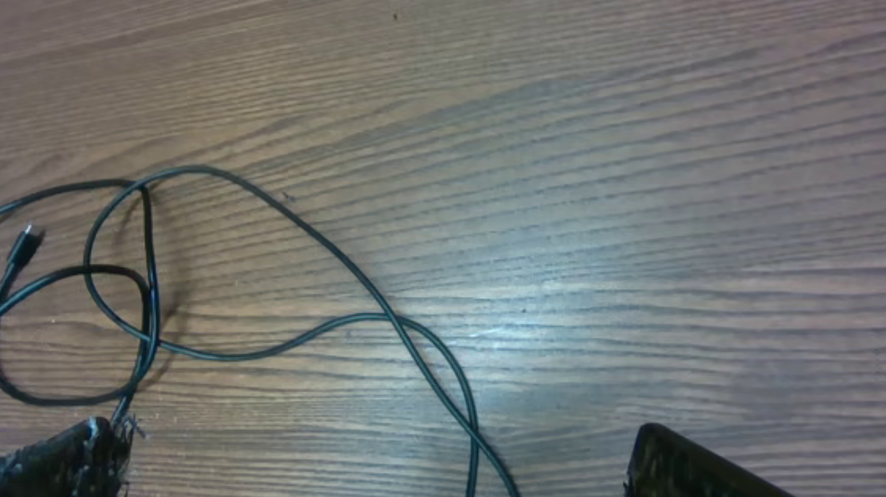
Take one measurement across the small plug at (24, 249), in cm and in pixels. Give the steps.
Actual size ≈ 2.9 cm
Edge pixels: (15, 264), (37, 228)
Apparent size = √((37 - 15)² + (264 - 228)²) = 42 px
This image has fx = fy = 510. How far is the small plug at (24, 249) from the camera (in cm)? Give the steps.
Depth = focal length × actual size / apparent size = 510 × 2.9 / 42 = 35.2 cm
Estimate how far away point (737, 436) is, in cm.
23.3
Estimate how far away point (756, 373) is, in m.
0.237
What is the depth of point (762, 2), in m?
0.276
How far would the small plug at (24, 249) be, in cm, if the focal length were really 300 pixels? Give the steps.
Depth = focal length × actual size / apparent size = 300 × 2.9 / 42 = 20.7 cm
